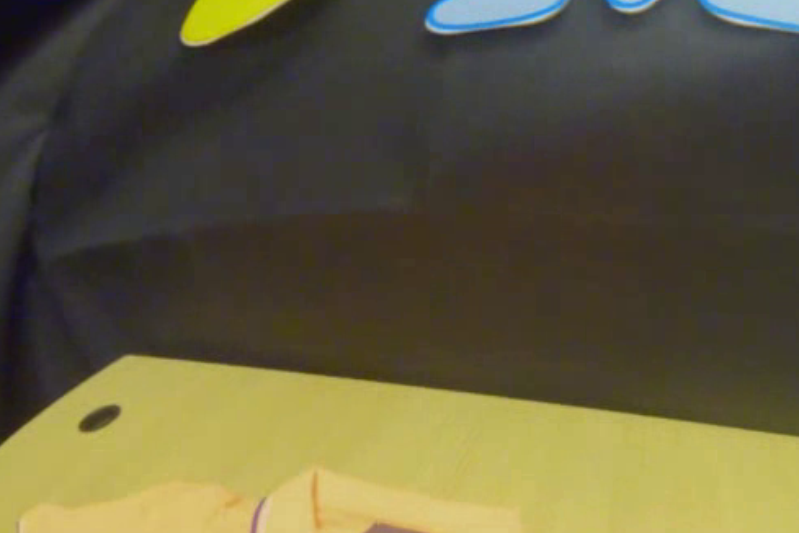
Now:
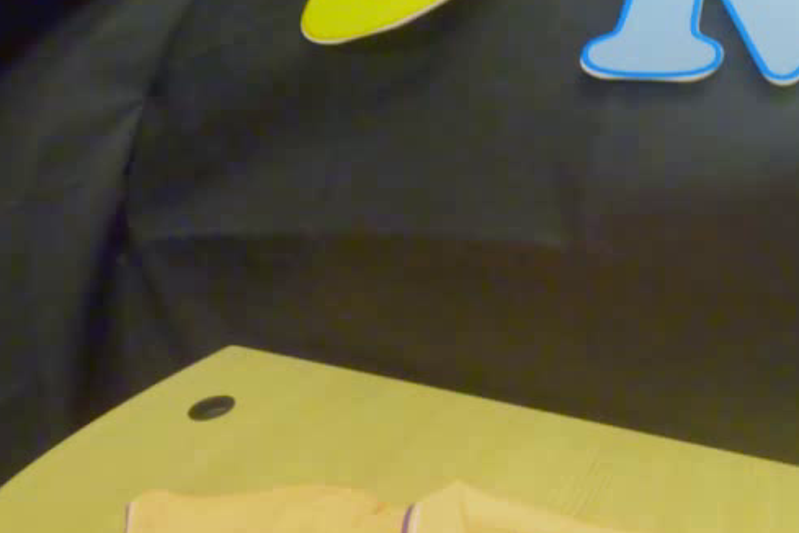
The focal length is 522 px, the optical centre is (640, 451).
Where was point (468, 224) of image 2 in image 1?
[323, 199]
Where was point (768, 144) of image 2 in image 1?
[622, 73]
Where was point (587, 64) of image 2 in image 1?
[431, 23]
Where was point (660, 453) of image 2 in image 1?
[539, 420]
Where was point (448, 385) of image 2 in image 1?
[323, 370]
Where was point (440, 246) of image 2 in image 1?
[299, 225]
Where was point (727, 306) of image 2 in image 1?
[592, 251]
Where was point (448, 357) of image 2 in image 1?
[319, 340]
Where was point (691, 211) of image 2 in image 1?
[543, 153]
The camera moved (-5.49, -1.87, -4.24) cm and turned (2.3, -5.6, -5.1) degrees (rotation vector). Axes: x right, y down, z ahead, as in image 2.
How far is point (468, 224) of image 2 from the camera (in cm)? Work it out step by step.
Same point in image 1: (323, 199)
Lens distortion: too large to triangulate
Depth by eye ≈ 39.1 cm
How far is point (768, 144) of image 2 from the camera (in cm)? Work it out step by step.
Same point in image 1: (622, 73)
Lens distortion: too large to triangulate
Depth by eye ≈ 31.2 cm
